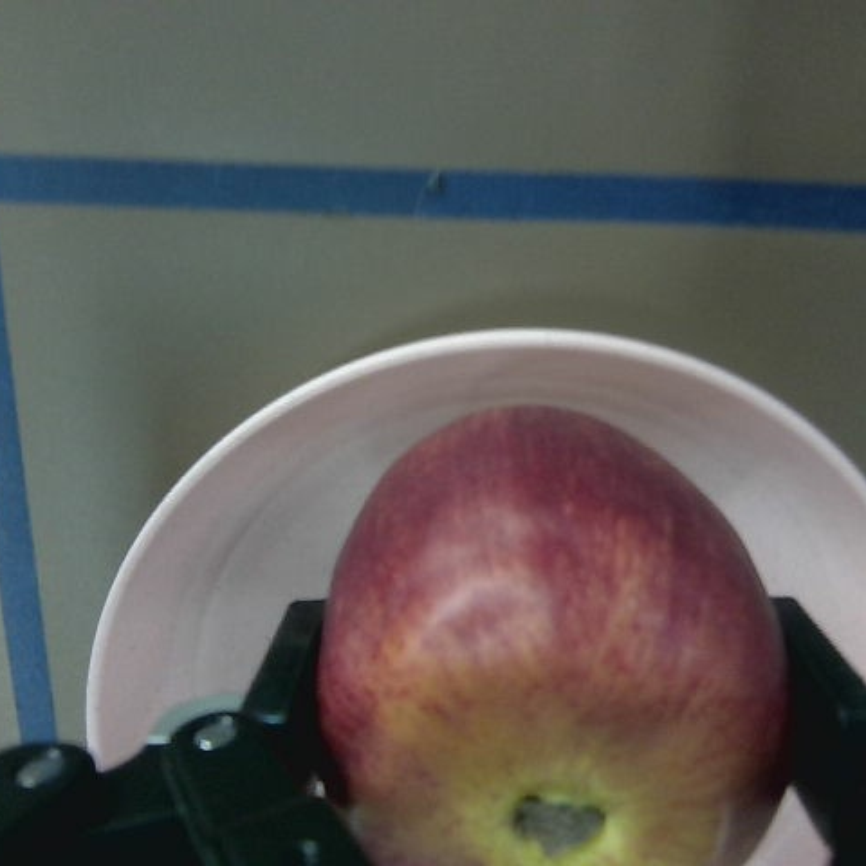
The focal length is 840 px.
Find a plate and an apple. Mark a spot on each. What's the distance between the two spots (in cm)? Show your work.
Plate: pixel (242, 540), depth ≈ 19.4 cm
Apple: pixel (551, 668), depth ≈ 10.2 cm
Offset in the image plane ≈ 6.3 cm
Depth offset = 19.4 - 10.2 = 9.2 cm
Distance = √(offset in the image plane² + depth offset²) = √(6.3² + 9.2²) = 11.2 cm
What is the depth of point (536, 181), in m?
0.184
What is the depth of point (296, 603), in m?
0.149
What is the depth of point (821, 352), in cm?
19.7
